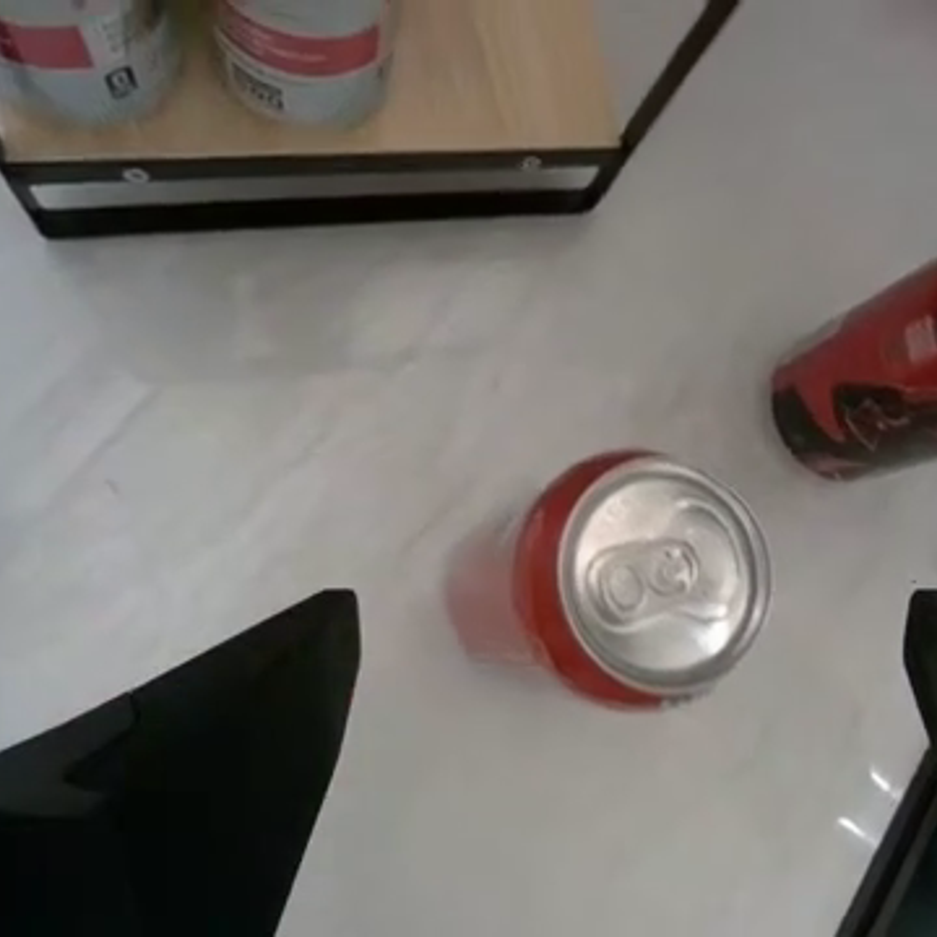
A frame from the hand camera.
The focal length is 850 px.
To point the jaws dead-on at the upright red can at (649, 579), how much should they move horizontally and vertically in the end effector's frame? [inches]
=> The gripper should go 0.5 in to the right and 1.2 in down.
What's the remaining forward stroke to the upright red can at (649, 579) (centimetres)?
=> Around 7.5 cm forward.
